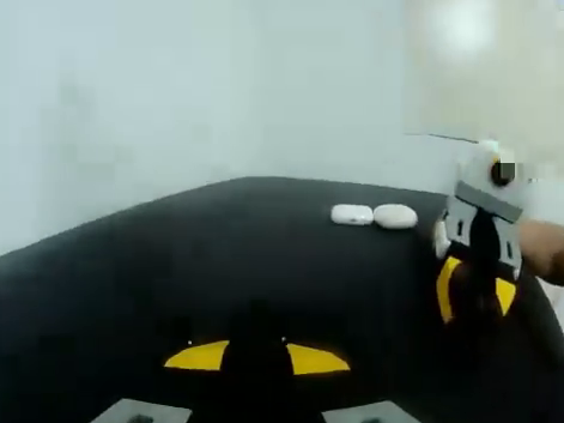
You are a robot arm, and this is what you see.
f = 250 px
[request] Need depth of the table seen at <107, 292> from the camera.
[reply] 17.5 cm.
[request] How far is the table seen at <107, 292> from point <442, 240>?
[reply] 28.6 cm.
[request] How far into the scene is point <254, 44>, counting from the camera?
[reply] 69.9 cm.
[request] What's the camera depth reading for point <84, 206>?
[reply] 39.0 cm.
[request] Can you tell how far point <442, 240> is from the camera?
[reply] 17.4 cm.
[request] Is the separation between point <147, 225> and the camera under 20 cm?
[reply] No.
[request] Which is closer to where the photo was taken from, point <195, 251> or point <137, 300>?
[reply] Point <137, 300>.
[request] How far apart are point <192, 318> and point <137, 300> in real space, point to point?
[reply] 5.6 cm.
